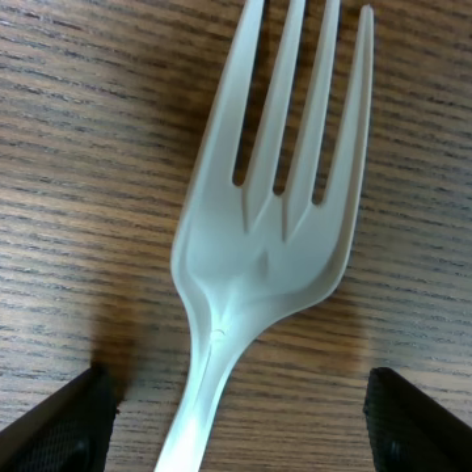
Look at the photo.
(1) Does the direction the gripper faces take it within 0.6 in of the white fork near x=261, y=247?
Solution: nope
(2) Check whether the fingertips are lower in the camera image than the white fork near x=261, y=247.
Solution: yep
